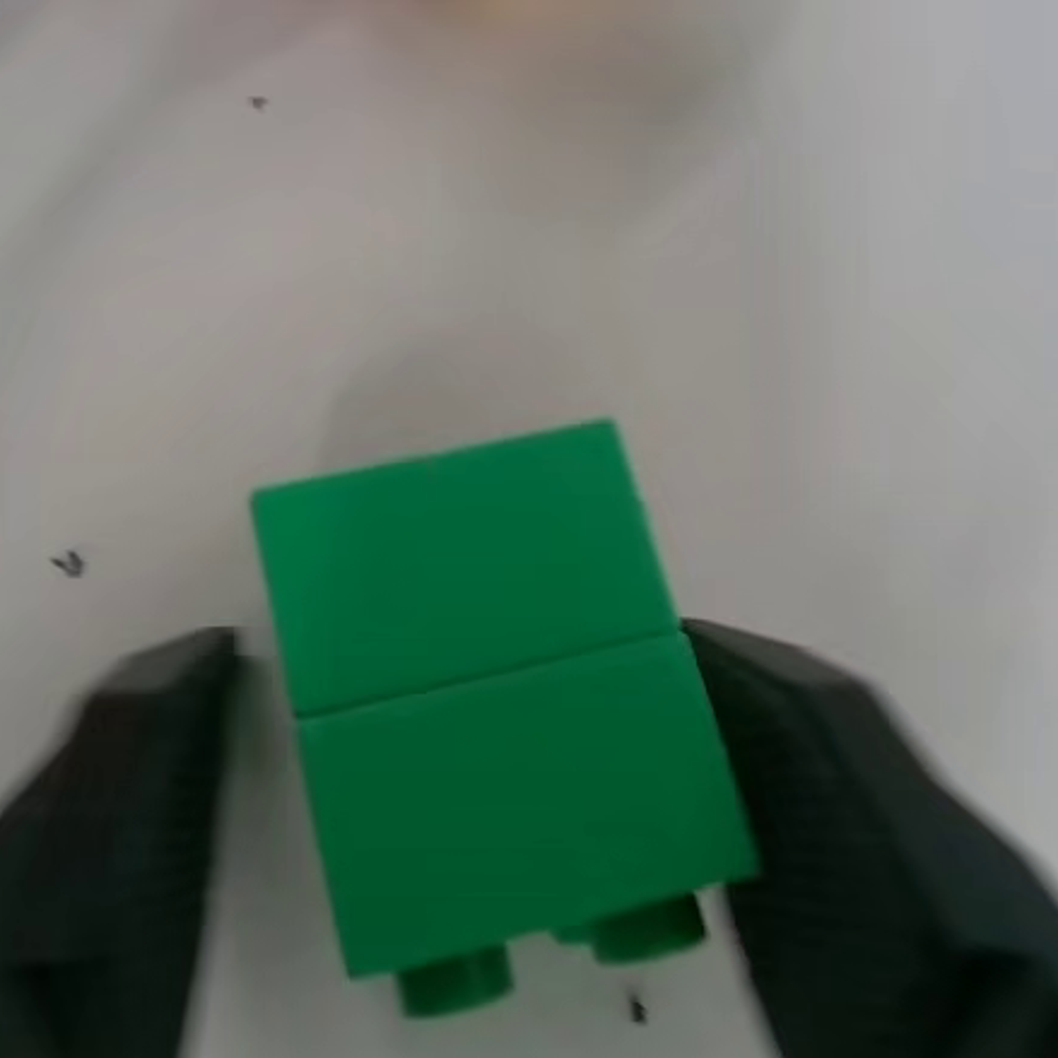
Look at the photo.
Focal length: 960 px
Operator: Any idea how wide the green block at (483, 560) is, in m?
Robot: 0.020 m
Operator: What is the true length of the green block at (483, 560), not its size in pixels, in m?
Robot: 0.033 m
